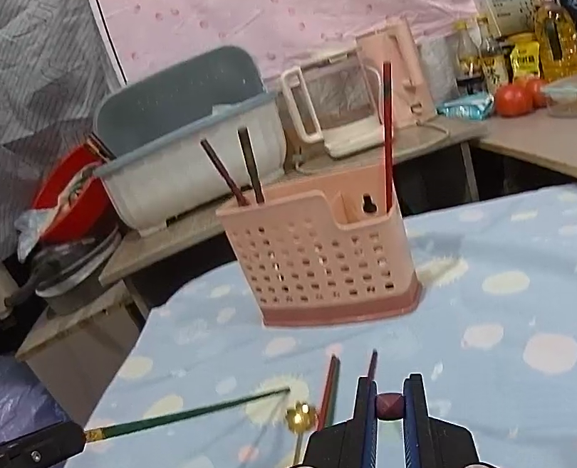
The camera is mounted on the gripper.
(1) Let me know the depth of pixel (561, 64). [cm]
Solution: about 86.1 centimeters
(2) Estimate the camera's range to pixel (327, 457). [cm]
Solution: about 8.0 centimeters
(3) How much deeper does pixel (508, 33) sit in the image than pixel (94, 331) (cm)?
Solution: about 21.4 centimeters
